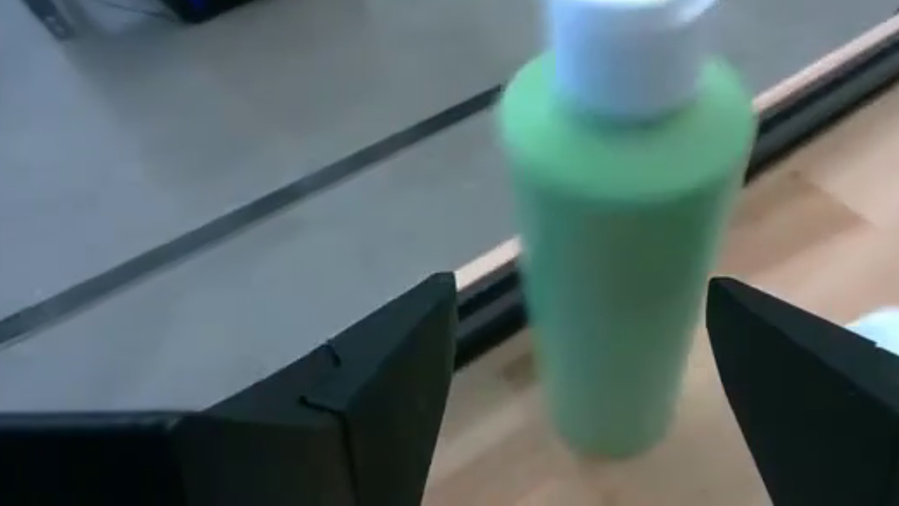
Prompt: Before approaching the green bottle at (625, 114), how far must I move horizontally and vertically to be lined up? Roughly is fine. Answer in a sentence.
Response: Slide 6 mm right and 36 mm up.

